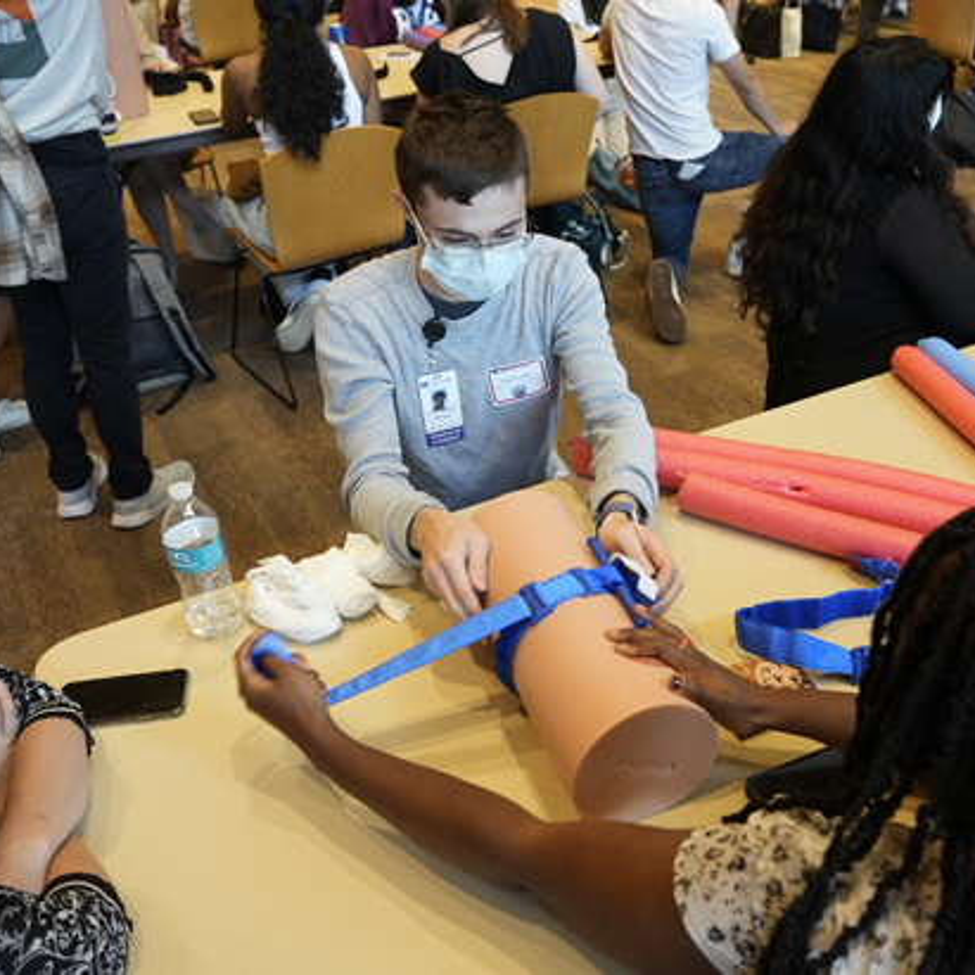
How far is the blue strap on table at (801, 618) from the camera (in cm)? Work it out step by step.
Edges: (735, 612), (869, 653)
Physical size ≈ 17.5 cm
Size in pixels = sqrt((869 - 735)^2 + (653 - 612)^2) = 140 px
Focal length ≈ 1040 px
Depth = focal length * physical size / size in pixels = 1040 * 17.5 / 140 = 130.0 cm
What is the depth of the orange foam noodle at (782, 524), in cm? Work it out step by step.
Edges: (677, 491), (910, 555)
Physical size ≈ 33.7 cm
Size in pixels = sqrt((910 - 677)^2 + (555 - 491)^2) = 242 px
Depth = focal length * physical size / size in pixels = 1040 * 33.7 / 242 = 144.8 cm
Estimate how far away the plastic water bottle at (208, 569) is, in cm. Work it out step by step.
Edges: (176, 482), (220, 637)
Physical size ≈ 21.0 cm
Size in pixels = sqrt((220 - 176)^2 + (637 - 482)^2) = 161 px
Depth = focal length * physical size / size in pixels = 1040 * 21.0 / 161 = 135.7 cm
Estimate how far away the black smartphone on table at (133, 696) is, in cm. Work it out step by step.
Edges: (62, 691), (188, 675)
Physical size ≈ 15.2 cm
Size in pixels = sqrt((188 - 62)^2 + (691 - 675)^2) = 127 px
Depth = focal length * physical size / size in pixels = 1040 * 15.2 / 127 = 124.5 cm
